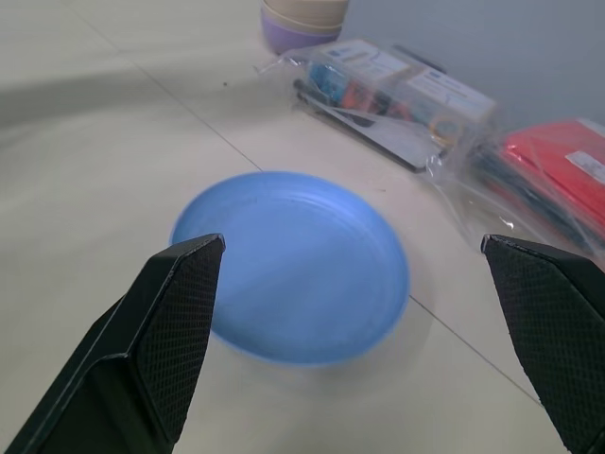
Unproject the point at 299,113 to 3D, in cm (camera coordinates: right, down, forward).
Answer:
(0.2, -15.9, 52.1)

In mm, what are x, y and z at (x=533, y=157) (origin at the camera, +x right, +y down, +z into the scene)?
(281, -83, 439)

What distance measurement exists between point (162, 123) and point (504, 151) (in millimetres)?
407

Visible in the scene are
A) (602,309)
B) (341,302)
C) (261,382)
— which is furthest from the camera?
(341,302)

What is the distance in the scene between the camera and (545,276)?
0.246 feet

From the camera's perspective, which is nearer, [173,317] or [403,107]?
[173,317]

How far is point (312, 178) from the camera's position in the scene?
37.5 centimetres

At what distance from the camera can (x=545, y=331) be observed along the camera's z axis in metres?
0.075

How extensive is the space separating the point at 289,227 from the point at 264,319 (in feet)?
0.341

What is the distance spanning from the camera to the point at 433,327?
1.003ft

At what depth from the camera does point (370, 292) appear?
1.002 feet

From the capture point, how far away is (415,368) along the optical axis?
27.5cm

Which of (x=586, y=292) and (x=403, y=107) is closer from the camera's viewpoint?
(x=586, y=292)

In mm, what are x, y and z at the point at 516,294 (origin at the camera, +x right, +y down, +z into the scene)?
(51, 16, 86)

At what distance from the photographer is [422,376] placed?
0.271 m

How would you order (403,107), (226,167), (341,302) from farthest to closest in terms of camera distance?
(403,107)
(226,167)
(341,302)

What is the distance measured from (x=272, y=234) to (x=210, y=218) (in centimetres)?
5.8

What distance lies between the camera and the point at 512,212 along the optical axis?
1.322ft

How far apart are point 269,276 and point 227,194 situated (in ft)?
0.312

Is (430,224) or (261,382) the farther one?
(430,224)

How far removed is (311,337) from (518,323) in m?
0.194

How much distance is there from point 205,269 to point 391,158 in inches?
17.01

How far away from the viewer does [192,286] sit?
7.9 centimetres
